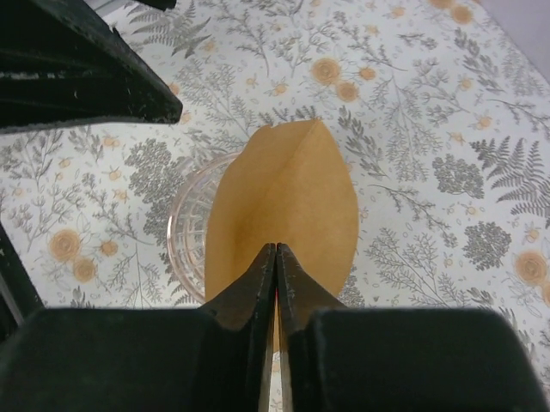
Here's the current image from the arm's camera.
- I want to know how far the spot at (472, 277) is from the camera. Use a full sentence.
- From the viewpoint of this photo, the spot at (472, 277) is 40.7 centimetres away.
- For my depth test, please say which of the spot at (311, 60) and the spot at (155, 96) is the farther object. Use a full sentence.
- When the spot at (311, 60) and the spot at (155, 96) are compared by camera distance, the farther is the spot at (311, 60).
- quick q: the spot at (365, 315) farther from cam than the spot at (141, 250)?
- no
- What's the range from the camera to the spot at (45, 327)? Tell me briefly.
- The depth of the spot at (45, 327) is 3.2 centimetres.
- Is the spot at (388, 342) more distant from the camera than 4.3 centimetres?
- no
